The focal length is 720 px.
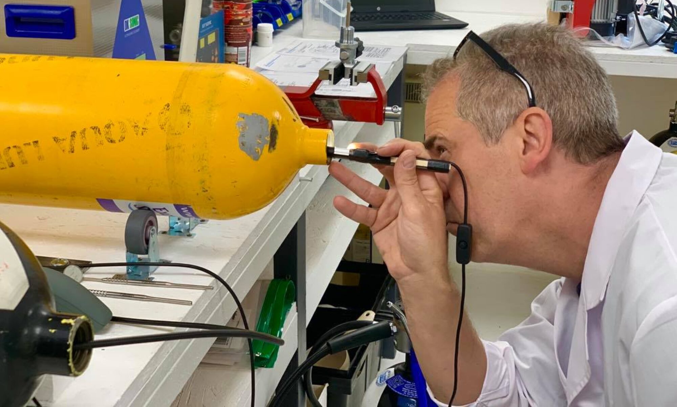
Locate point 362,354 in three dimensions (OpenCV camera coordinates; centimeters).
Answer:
(6, 42, 198)

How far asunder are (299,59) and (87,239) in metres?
1.08

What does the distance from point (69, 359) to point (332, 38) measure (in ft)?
6.17

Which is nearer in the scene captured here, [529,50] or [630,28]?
[529,50]

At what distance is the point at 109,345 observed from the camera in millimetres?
636

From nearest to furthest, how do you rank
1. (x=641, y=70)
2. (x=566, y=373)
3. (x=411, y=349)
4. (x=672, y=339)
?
(x=672, y=339), (x=566, y=373), (x=411, y=349), (x=641, y=70)

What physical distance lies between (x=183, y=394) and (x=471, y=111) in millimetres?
628

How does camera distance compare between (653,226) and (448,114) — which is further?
(448,114)

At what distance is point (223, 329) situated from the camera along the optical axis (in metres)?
0.76

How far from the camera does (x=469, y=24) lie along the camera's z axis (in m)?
2.82

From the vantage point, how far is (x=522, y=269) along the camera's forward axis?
10.2 ft

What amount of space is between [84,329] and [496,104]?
0.66m

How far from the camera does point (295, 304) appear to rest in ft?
4.53

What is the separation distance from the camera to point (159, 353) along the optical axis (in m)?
0.74

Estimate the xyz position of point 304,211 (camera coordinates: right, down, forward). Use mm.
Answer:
(-64, 15, 1357)

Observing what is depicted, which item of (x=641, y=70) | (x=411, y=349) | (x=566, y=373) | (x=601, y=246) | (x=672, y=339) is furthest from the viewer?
(x=641, y=70)

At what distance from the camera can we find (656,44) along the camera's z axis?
7.93 ft

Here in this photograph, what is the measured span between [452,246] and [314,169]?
169 centimetres

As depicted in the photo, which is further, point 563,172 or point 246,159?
point 563,172

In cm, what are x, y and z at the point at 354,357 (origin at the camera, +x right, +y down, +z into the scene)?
(4, 42, 196)

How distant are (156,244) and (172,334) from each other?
0.68 ft

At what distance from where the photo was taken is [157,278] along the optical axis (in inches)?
34.8

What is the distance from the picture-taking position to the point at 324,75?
4.55ft
